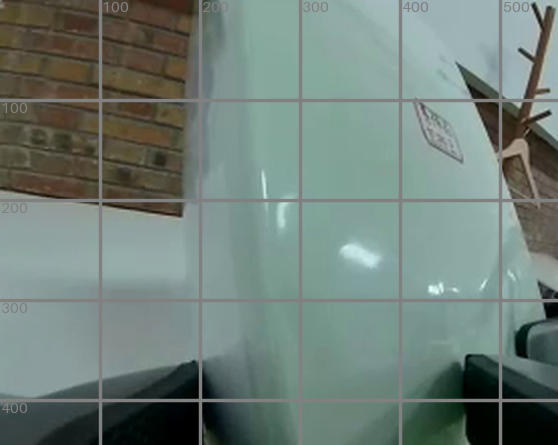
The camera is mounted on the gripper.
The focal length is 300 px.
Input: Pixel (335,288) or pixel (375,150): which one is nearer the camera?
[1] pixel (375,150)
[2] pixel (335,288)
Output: 2
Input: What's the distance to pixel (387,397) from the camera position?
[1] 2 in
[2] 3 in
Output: 2
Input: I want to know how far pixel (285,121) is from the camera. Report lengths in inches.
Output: 3 in.
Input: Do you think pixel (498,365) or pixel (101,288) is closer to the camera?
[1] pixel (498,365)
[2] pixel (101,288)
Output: 1
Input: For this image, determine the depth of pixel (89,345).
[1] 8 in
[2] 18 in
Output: 2
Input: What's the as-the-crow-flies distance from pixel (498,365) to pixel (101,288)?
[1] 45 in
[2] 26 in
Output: 2
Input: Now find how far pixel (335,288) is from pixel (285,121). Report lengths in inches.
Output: 2 in.
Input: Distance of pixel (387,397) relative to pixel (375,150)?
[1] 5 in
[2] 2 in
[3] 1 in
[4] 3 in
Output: 4
